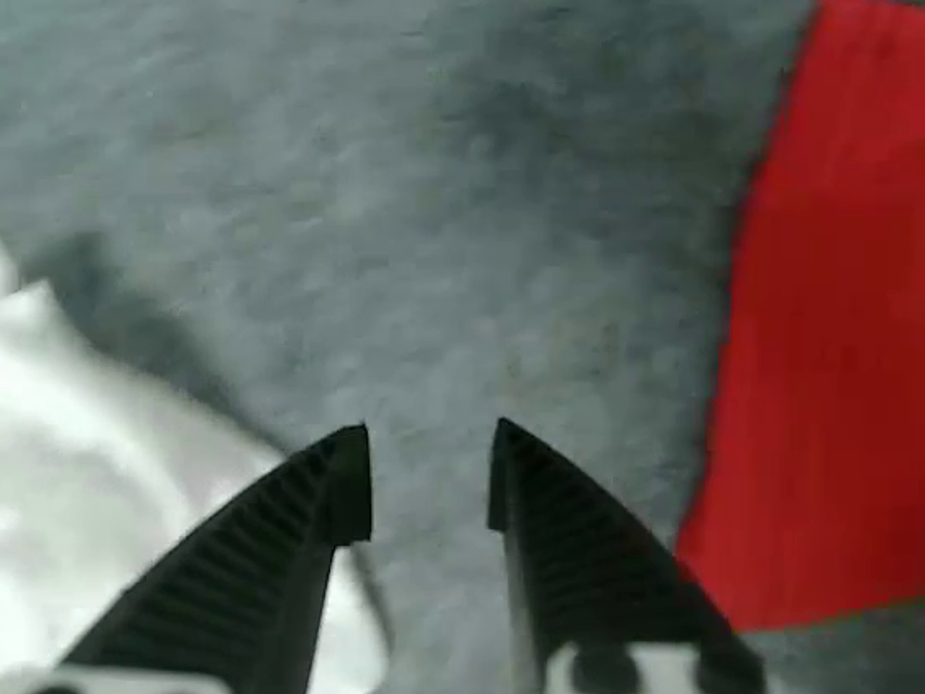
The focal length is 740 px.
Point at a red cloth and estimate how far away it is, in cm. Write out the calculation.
Position in the image: (815, 517)
Edge pixels: (809, 32), (809, 620)
Apparent size = 620 - 32 = 588 px
Actual size ≈ 16.0 cm
Distance from the camera = focal length × actual size / apparent size = 740 × 16.0 / 588 = 20.1 cm
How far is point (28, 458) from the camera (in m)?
0.204
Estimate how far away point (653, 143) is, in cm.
20.6
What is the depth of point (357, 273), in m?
0.221
